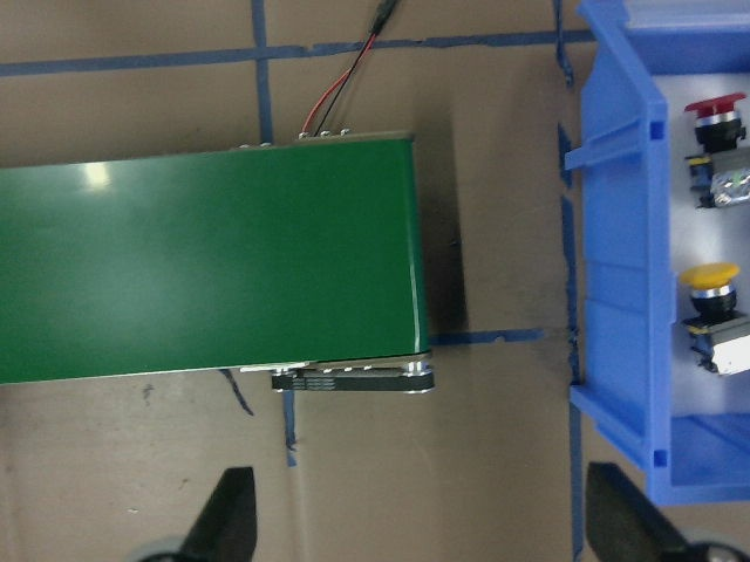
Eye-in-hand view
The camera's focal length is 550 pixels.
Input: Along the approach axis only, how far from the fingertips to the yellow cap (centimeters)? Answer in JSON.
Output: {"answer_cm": 23.4}
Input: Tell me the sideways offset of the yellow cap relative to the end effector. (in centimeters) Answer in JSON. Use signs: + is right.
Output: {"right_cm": 22.4}
